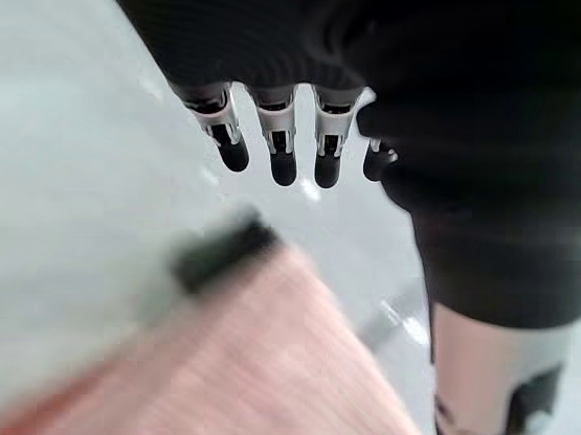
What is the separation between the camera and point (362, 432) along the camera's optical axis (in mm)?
163

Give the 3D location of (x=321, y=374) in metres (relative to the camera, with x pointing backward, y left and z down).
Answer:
(-0.174, -0.017, 0.086)

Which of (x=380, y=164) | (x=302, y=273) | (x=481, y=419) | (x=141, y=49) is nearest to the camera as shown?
(x=481, y=419)

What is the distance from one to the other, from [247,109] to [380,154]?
0.594 ft

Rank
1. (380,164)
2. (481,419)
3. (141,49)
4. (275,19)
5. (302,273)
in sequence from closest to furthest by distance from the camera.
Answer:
(275,19), (481,419), (380,164), (302,273), (141,49)

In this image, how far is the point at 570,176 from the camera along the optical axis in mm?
47

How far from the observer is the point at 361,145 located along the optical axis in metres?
0.336

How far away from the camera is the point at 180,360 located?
0.164 meters

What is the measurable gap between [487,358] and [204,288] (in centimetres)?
15.8

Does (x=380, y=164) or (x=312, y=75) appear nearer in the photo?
(x=312, y=75)

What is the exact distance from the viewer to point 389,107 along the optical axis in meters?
0.060

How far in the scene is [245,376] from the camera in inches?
6.49

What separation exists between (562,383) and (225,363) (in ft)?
0.949

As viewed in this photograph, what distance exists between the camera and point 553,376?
7.3cm

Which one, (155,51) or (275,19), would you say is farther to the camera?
(155,51)

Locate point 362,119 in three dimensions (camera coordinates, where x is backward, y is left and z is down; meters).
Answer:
(-0.072, -0.016, -0.022)

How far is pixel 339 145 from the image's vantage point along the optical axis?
160mm

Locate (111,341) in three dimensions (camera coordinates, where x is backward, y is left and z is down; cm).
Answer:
(-16.7, 8.8, 6.2)

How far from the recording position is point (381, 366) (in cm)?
21.3

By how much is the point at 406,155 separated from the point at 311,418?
5.84 inches

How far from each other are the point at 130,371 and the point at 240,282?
0.068m

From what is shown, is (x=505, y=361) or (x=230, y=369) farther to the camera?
(x=230, y=369)
